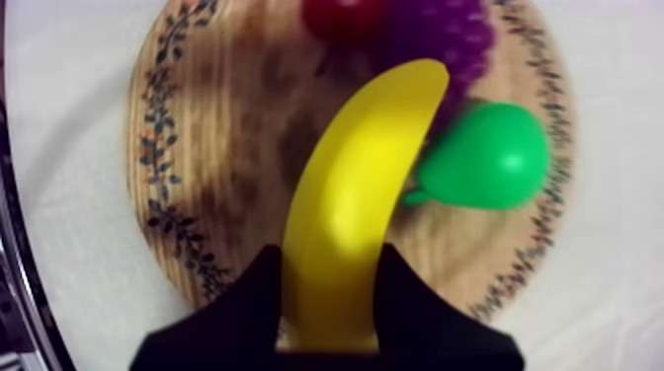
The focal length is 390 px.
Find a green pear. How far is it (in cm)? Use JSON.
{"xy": [488, 158], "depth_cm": 19.0}
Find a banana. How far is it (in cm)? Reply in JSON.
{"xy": [361, 197], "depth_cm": 11.5}
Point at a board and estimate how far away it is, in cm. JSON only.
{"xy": [198, 148], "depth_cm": 20.6}
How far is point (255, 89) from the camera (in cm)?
21.2
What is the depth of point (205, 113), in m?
0.205
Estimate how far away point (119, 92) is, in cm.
19.8
